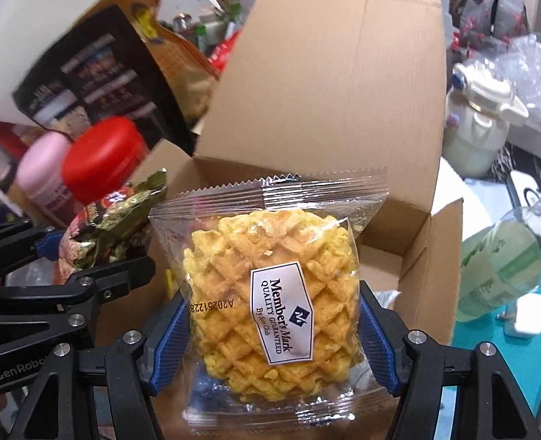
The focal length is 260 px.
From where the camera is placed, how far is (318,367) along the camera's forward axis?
8.9 centimetres

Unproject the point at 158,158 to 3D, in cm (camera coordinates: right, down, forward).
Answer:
(-11.0, -6.0, 23.4)

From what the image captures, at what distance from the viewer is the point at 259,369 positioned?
89mm

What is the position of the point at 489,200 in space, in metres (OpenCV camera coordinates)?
(0.273, -0.022, 0.241)

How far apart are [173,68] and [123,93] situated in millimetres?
66

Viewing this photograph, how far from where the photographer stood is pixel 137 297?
230mm

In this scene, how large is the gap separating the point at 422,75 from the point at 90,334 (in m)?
0.28

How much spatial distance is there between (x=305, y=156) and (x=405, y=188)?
88 millimetres

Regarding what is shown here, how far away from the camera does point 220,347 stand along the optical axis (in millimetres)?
91

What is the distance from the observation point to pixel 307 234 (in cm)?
9.3

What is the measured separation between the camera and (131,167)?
0.744 feet

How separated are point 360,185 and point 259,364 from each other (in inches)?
3.24

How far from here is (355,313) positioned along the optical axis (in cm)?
9.3

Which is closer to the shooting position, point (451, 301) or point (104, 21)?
point (451, 301)

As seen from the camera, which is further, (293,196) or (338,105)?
(338,105)

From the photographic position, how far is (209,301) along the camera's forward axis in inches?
3.70

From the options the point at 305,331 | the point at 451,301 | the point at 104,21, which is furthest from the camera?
the point at 104,21

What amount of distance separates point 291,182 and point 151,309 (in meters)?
0.23

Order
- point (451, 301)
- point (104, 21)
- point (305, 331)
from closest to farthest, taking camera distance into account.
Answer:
point (305, 331), point (451, 301), point (104, 21)

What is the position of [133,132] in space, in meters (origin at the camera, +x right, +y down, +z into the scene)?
(-0.139, -0.088, 0.229)

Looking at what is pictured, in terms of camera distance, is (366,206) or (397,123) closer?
(366,206)

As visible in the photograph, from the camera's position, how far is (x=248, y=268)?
0.300ft

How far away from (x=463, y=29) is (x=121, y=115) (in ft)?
2.06
